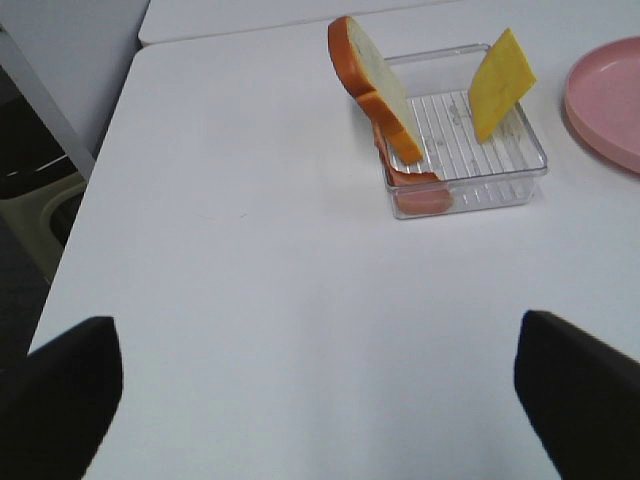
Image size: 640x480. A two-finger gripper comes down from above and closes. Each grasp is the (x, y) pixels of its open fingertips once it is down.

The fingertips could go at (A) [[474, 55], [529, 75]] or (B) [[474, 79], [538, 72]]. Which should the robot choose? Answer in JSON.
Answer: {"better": "B", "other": "slips"}

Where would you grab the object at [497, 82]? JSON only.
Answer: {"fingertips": [[470, 71], [531, 58]]}

